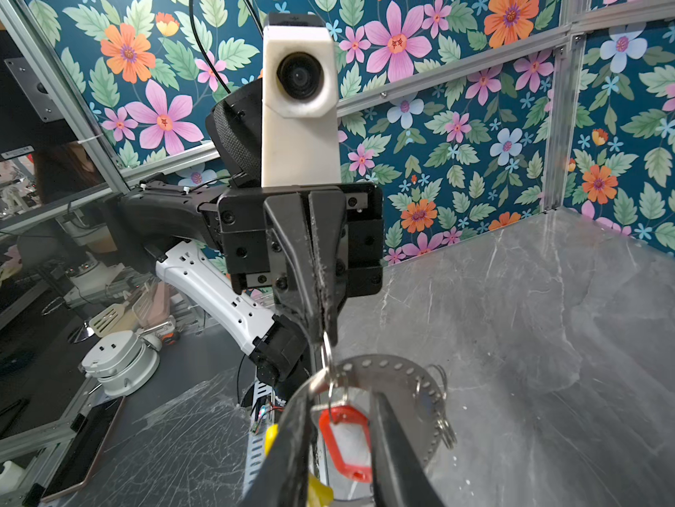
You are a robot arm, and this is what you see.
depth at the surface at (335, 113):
15.4 centimetres
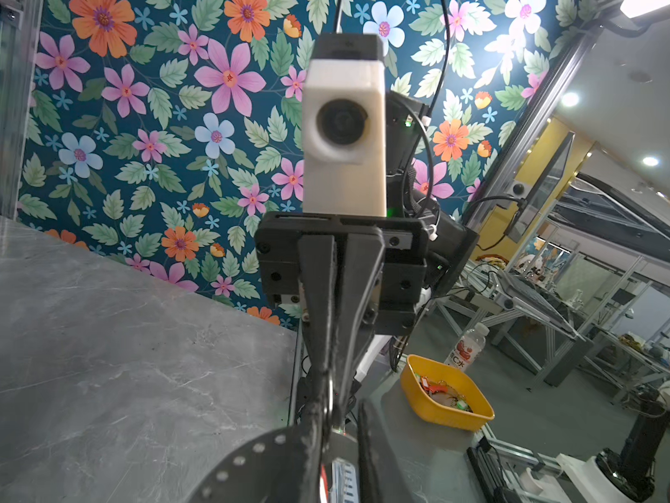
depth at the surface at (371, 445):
6.9 centimetres
